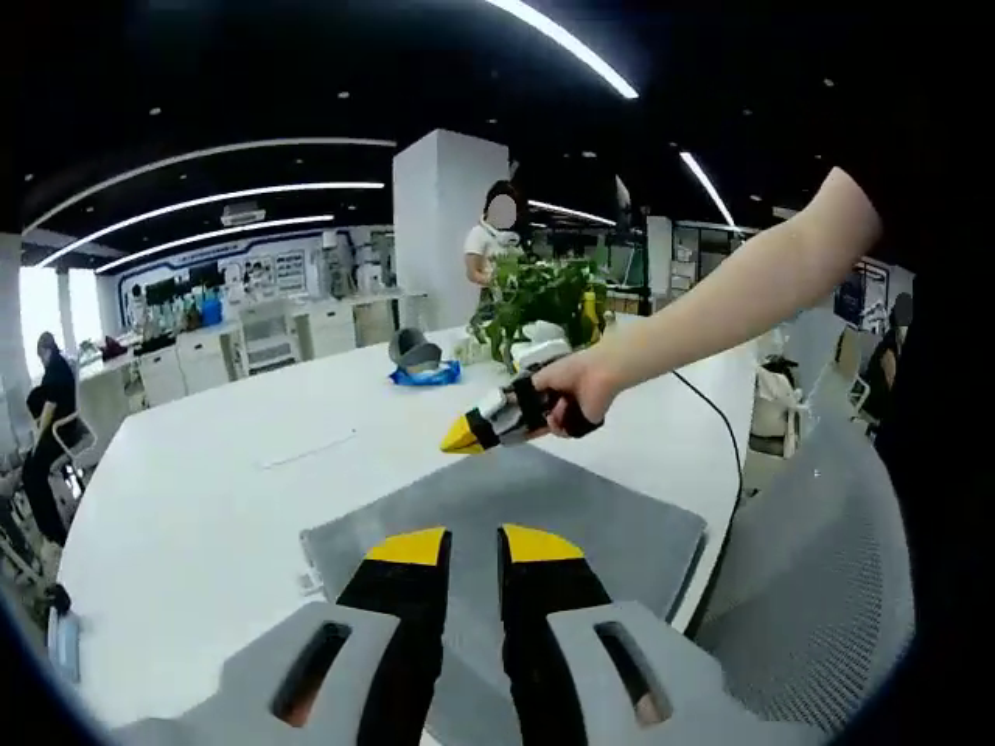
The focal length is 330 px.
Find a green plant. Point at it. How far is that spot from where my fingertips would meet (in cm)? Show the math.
Where the fingertips would meet: at (479, 505), depth ≈ 12.4 cm
Green plant: at (530, 291), depth ≈ 79.0 cm
Ahead = object depth - fingertip depth = 79.0 - 12.4 = 66.6 cm
Right of the fingertips ≈ 11.3 cm
Down from the fingertips ≈ -26.5 cm
Total distance = sqrt(ahead^2 + right^2 + down^2) = sqrt(66.6^2 + 11.3^2 + (-26.5)^2) = 72.6 cm
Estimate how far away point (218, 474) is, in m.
0.414
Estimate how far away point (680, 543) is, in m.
0.297
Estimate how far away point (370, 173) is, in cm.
418.6
